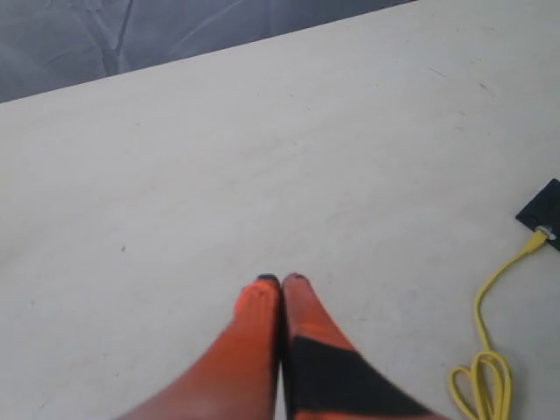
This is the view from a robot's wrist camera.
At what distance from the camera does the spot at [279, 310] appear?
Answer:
Looks like 9.7 cm.
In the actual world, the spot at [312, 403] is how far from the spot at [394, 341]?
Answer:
About 32.5 cm, straight-line.
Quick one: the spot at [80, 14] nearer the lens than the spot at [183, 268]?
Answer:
nope
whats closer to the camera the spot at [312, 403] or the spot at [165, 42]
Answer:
The nearer one is the spot at [312, 403].
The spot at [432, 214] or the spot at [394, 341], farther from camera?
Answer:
the spot at [432, 214]
